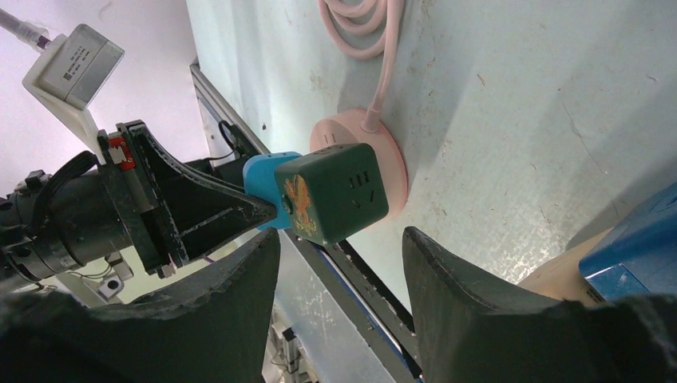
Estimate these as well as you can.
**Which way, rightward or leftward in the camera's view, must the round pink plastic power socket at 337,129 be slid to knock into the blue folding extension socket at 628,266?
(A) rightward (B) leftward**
(A) rightward

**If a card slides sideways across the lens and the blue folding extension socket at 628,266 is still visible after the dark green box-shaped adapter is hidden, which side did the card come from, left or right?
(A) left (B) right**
(A) left

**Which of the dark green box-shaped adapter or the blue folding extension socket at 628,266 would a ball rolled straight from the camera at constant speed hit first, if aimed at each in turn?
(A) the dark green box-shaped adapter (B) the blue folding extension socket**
(B) the blue folding extension socket

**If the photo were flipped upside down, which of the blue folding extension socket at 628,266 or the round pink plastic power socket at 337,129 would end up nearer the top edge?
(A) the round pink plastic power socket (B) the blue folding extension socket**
(B) the blue folding extension socket

